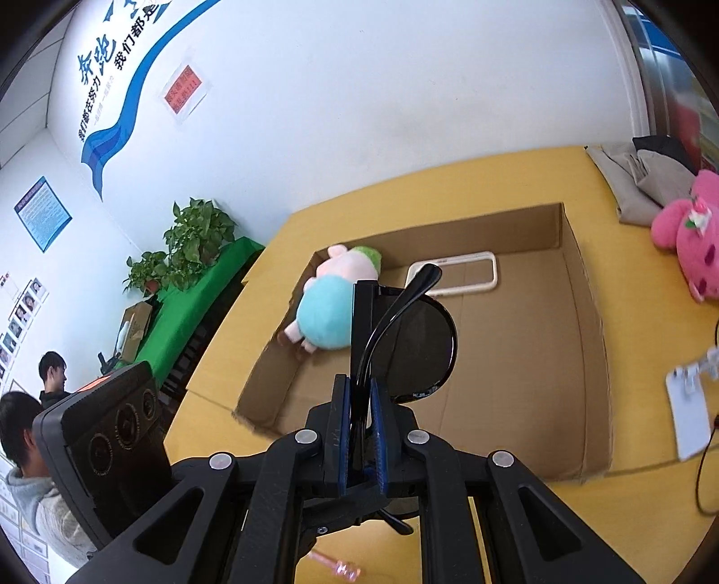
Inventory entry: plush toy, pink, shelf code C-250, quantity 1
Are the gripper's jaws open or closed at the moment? Closed on an object
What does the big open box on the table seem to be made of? Brown cardboard
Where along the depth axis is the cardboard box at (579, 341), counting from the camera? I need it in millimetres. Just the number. 243
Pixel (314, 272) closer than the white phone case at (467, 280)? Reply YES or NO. NO.
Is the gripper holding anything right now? Yes, it is holding a pair of black sunglasses.
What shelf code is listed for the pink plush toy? C-250
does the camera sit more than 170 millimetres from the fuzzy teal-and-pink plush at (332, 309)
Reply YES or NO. YES.
